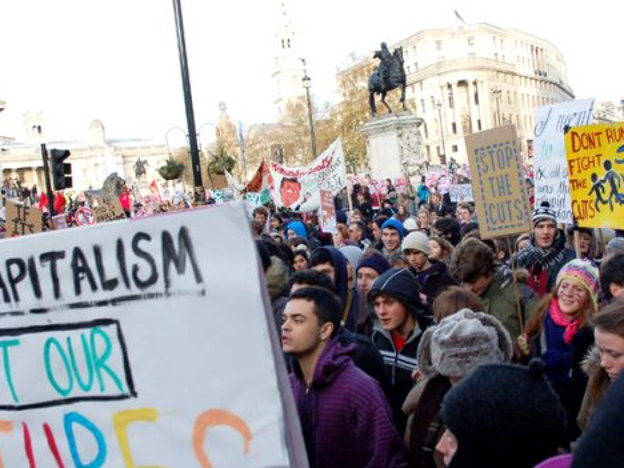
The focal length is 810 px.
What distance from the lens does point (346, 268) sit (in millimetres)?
6267

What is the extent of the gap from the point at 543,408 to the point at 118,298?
1274 millimetres

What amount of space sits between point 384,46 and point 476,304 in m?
26.8

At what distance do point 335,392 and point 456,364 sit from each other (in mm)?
492

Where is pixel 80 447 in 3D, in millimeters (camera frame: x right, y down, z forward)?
(-711, 657, 2508)

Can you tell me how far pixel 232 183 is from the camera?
21.5m

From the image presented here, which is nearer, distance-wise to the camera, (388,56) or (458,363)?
(458,363)

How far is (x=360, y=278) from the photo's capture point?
661 centimetres

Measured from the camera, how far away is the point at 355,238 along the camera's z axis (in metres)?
11.9

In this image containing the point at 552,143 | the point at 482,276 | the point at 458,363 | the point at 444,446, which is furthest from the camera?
the point at 552,143

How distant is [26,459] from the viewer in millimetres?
2608

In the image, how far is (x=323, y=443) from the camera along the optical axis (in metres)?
3.08

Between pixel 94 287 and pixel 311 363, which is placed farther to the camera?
pixel 311 363

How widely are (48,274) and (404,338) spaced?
8.38 feet

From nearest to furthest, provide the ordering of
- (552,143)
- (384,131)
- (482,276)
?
(482,276)
(552,143)
(384,131)

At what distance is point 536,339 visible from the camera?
4818mm

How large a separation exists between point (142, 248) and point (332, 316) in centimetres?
128

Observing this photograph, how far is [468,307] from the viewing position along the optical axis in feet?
13.8

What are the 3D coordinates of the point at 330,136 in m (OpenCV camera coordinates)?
(1.52, -8.13, 68.21)

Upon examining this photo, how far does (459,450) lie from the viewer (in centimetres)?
220

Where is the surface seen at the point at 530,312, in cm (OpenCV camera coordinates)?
(137, 49, 504)

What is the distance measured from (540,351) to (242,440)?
9.59 feet
